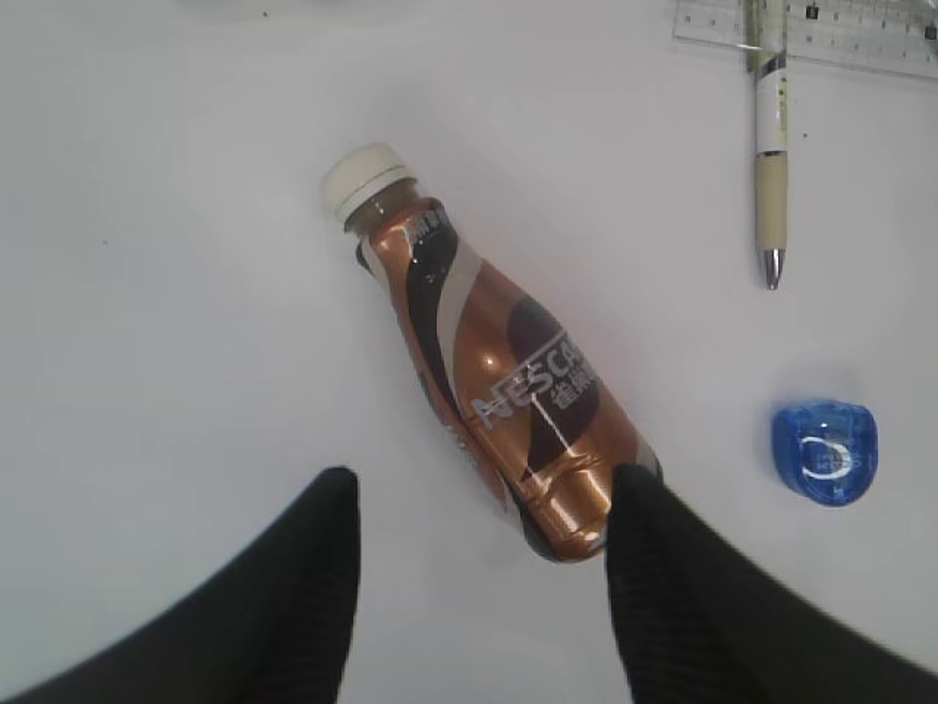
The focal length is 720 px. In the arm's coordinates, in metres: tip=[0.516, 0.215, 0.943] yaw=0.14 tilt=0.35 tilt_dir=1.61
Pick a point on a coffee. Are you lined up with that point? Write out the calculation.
Coffee: at (490, 380)
Where the gripper would land: (465, 414)
Gap right in the picture: about 0.009 m
Gap up in the picture: about 0.012 m
Picture right, in the arm's axes = (cos(yaw), sin(yaw)) = (cos(0.14), sin(0.14)) = (0.990, 0.140)
Picture up, in the arm's axes = (-sin(yaw), cos(yaw)) = (-0.140, 0.990)
Move = gap right * picture right + gap up * picture up = 0.009 * (0.990, 0.140) + 0.012 * (-0.140, 0.990) = (0.007, 0.013) m
Target = tip + move = (0.516, 0.215) + (0.007, 0.013) = (0.523, 0.228) m
Length of the move = sqrt(0.007^2 + 0.013^2) = 0.015 m
Lined up (within 0.02 m)? 0.015 < 0.02, so yes
